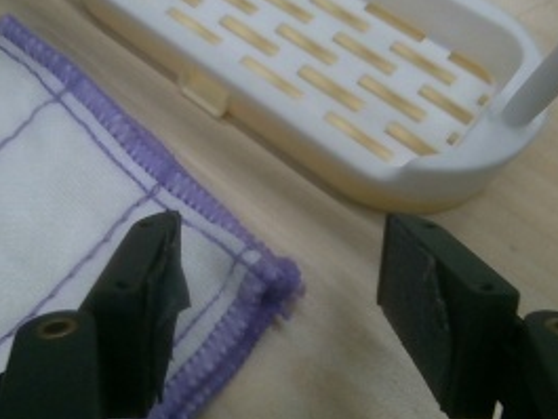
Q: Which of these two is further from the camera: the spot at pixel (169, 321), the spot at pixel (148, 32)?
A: The spot at pixel (148, 32).
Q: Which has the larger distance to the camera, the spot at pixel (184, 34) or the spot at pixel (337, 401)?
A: The spot at pixel (184, 34).
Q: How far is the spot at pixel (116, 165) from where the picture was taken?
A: Roughly 139 mm.
